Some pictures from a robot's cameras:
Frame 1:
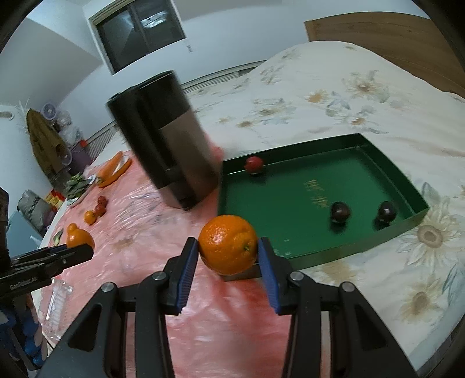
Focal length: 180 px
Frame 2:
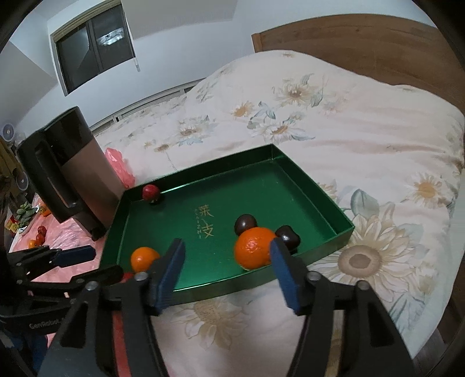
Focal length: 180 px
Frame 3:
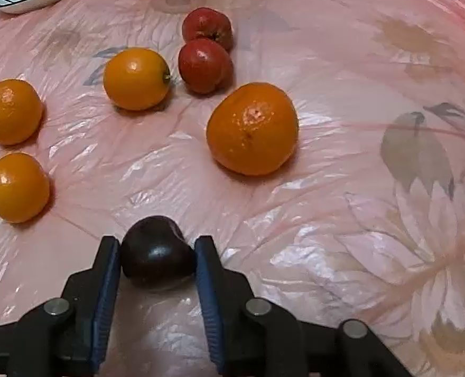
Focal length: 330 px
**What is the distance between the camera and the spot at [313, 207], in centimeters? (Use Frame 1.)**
Roughly 23.4 cm.

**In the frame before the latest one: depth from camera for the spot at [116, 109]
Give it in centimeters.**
Roughly 153.5 cm.

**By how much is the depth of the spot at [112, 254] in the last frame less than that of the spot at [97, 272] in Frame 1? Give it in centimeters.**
14.6 cm.

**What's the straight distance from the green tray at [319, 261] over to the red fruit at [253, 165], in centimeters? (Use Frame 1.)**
Roughly 19.7 cm.

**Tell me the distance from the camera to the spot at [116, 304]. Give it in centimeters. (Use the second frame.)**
Roughly 6.1 cm.

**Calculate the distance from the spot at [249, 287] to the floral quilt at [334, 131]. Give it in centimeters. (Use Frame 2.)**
Roughly 36.9 cm.

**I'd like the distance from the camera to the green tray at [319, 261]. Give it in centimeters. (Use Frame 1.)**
Roughly 16.9 cm.

